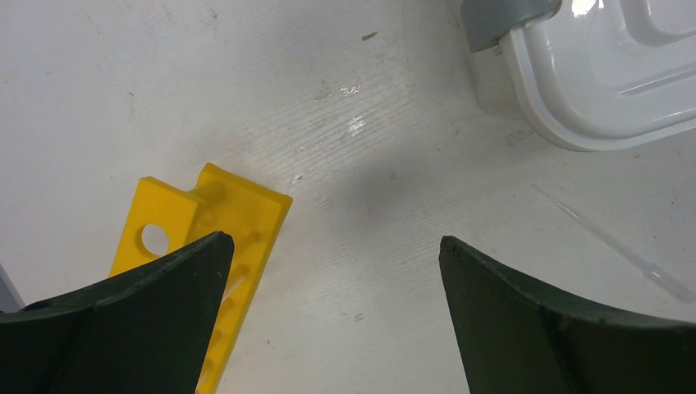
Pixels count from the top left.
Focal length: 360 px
- How much farther from the camera is the table at (368, 98) than the spot at (578, 100), in cm? Just the number.
= 15.4
- If I drew a straight line from the spot at (243, 61) to the table at (368, 98), how long would it be, in cm? Just the number.
= 10.6
- Answer this for the image: the spot at (48, 83) closer to the camera than the spot at (551, 369)? Answer yes or no.
= no
- What's the front-to-back distance from the spot at (212, 298) to the yellow tube rack at (238, 213), relative to the camera, in cm? Just the number.
= 16.2
- How far is the spot at (578, 100) to the yellow tube rack at (238, 213), in cm? Just the number.
= 24.2
